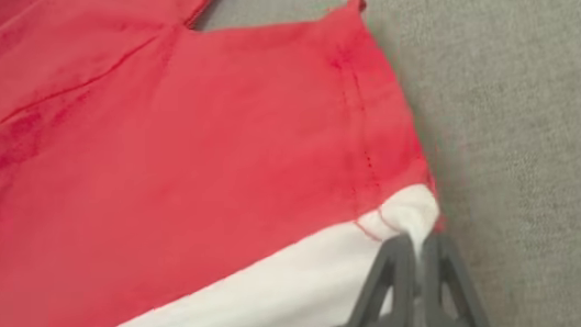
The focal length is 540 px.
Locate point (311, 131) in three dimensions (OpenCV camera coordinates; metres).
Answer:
(0.008, -0.012, 0.215)

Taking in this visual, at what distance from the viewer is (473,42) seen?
200 millimetres

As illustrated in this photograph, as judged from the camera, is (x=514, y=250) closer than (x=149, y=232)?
Yes

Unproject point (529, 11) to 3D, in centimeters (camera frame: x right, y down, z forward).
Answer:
(8.9, -5.9, 19.5)

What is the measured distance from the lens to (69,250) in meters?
0.25

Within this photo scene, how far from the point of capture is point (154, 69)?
286 millimetres

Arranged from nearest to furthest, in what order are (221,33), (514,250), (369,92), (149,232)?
(514,250)
(369,92)
(149,232)
(221,33)

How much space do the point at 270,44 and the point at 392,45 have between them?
0.06 meters

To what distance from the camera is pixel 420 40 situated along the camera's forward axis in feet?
0.70

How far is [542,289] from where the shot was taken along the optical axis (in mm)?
140

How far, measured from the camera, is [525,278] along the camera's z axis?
5.69 inches

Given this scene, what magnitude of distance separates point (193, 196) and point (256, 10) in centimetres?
10.2

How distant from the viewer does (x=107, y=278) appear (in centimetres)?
22.7

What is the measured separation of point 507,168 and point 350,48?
89 mm

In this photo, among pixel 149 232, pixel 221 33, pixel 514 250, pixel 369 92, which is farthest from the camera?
pixel 221 33

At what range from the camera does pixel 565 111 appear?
0.542ft

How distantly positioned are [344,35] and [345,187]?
0.07 metres

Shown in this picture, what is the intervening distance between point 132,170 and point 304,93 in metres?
0.08

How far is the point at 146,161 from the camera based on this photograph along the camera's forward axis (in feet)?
0.84

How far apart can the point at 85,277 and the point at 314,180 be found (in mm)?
103

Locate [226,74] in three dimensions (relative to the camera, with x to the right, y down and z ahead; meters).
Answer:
(-0.026, -0.039, 0.259)

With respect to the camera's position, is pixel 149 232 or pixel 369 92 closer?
pixel 369 92

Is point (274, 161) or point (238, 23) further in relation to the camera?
point (238, 23)
